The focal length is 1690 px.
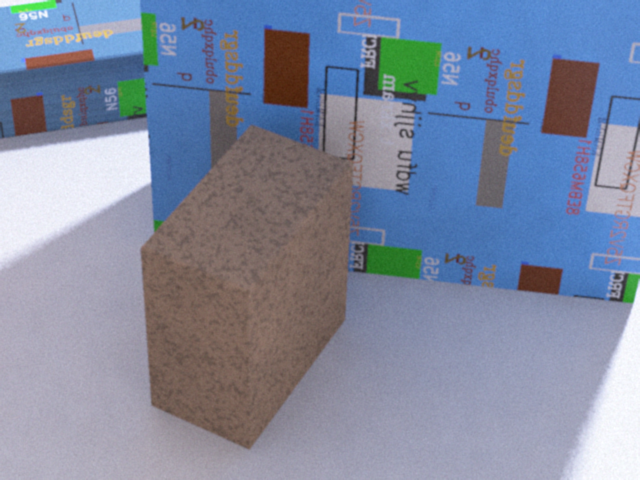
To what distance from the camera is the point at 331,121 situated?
1.982 ft

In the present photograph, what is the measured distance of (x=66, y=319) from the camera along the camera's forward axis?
63.5 cm

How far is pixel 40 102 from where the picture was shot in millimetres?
699

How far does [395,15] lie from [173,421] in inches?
6.44

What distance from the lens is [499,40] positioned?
56.9 centimetres

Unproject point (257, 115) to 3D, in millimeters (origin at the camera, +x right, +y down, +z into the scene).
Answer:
(-22, -45, 607)

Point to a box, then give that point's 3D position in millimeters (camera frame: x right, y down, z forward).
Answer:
(247, 284), at (-23, 14, 538)

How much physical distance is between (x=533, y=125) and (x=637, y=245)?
69 mm

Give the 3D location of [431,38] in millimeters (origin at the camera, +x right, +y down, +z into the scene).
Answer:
(38, -68, 573)

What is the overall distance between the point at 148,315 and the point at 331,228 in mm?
70

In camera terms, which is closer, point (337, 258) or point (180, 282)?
point (180, 282)

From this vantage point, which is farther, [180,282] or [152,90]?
[152,90]

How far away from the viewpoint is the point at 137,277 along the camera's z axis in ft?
2.138

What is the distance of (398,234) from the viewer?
0.638 m

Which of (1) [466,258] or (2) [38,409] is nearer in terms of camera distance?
(2) [38,409]

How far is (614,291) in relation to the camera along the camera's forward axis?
64.4cm

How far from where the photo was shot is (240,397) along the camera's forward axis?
574 mm

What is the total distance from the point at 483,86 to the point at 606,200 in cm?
6.8
